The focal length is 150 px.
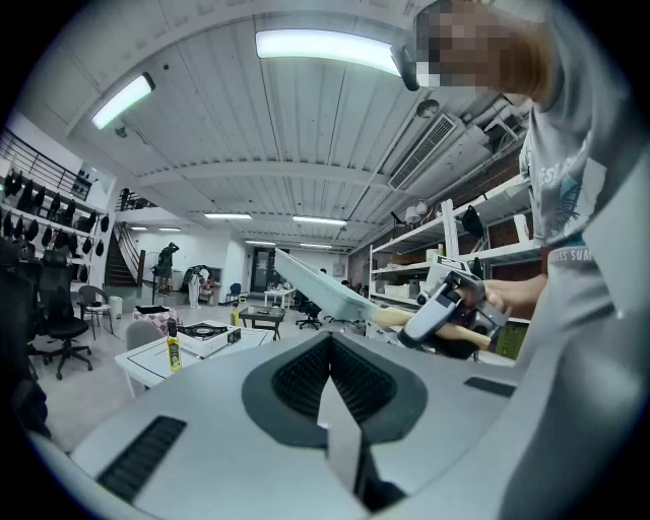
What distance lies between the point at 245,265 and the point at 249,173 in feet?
12.686

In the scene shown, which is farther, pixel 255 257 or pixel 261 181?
pixel 255 257

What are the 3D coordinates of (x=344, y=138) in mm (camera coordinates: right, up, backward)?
(220, 1531, -1639)

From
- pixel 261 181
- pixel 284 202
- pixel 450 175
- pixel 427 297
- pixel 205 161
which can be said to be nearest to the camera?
pixel 427 297

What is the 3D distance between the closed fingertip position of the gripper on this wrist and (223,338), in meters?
0.886

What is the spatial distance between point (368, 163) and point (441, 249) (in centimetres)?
160.1

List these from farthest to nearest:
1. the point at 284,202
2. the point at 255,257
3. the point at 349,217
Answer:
the point at 255,257
the point at 349,217
the point at 284,202

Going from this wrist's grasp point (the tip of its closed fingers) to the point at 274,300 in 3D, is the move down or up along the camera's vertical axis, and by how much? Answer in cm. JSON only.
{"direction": "down", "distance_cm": 137.4}

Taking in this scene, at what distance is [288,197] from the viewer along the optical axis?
3.204 metres

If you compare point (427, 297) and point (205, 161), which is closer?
point (427, 297)

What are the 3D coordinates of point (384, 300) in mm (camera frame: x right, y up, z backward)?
(1029, -732, -2627)

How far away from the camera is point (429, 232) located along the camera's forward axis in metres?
1.664

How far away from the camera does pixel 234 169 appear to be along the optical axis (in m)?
2.018

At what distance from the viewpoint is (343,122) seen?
140.0 cm

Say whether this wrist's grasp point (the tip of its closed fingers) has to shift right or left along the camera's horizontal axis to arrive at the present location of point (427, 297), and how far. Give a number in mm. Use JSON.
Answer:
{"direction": "right", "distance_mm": 157}

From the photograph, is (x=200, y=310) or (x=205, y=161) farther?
(x=200, y=310)

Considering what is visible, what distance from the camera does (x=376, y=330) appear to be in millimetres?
2503

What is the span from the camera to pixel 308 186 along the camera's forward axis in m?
2.775

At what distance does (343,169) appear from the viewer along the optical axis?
2185mm

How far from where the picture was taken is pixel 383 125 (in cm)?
137.0

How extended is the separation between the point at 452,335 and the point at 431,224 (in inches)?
66.97

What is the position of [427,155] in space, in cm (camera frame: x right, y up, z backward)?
(112.6, 117.4, -135.9)

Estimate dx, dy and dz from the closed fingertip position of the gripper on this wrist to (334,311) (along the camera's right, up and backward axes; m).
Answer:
(0.002, -0.017, -0.091)

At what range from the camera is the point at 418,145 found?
132.7 cm

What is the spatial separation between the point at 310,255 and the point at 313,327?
8.654ft

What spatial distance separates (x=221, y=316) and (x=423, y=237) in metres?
4.693

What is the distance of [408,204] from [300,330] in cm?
379.0
